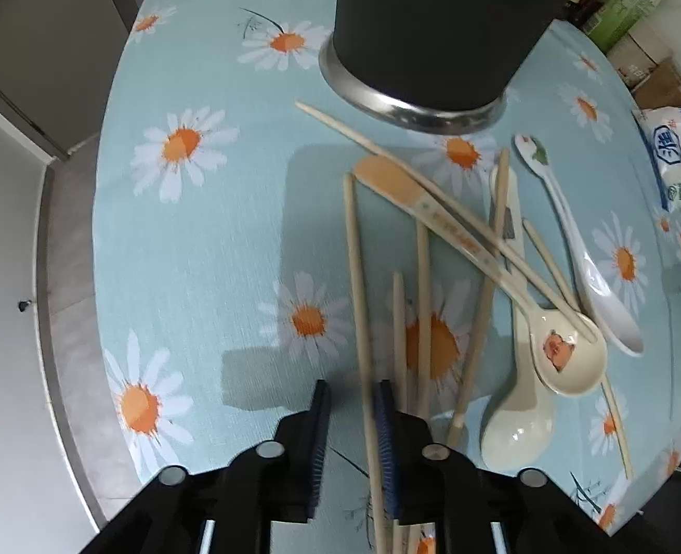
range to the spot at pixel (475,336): 13.3 centimeters
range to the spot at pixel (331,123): 15.1 centimeters
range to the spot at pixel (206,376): 12.4 centimeters
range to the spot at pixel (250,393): 12.4 centimeters
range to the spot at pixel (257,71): 16.0 centimeters
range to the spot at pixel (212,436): 11.8 centimeters
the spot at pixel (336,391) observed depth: 12.6 centimeters
